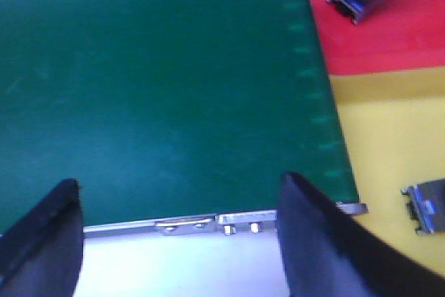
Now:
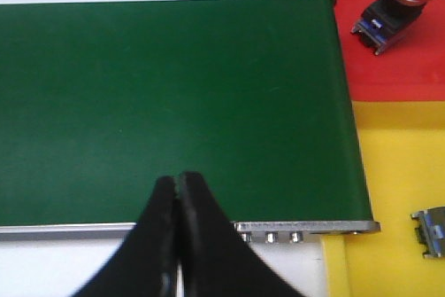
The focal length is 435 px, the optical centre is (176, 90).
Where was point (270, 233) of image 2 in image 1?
[254, 224]
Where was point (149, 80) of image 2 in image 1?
[111, 72]
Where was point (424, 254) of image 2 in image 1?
[417, 231]
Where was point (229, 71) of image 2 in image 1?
[196, 55]
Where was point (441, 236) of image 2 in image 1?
[432, 211]
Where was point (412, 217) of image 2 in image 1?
[403, 193]
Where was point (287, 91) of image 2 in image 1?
[259, 72]
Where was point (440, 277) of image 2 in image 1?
[435, 251]
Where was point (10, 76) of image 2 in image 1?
out of view
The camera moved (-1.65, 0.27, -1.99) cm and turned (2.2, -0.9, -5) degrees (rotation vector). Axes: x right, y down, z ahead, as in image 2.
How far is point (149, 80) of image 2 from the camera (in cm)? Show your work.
In image 1: (111, 72)
Lens distortion: small
With the camera's turn undone = (111, 72) rotated by (-2.2, 0.9, 5) degrees = (119, 83)
Parallax in x = 119 - 149 = -30 px
Pixels from centre = 119 - 176 = -57 px
Depth = (focal length * move right - pixels from centre * move ahead) / parallax = (435 * (-1.65) - (-57) * (-1.99)) / (-30) = (-717.75 - 113.43) / (-30) = -831.18 / (-30) = 27.7 cm
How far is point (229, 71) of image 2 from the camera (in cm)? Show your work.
In image 1: (196, 55)
Lens distortion: small
With the camera's turn undone = (196, 55) rotated by (-2.2, 0.9, 5) degrees = (205, 74)
Parallax in x = 205 - 229 = -24 px
Pixels from centre = 205 - 176 = 29 px
Depth = (focal length * move right - pixels from centre * move ahead) / parallax = (435 * (-1.65) - 29 * (-1.99)) / (-24) = (-717.75 - (-57.71)) / (-24) = -660.04 / (-24) = 27.5 cm
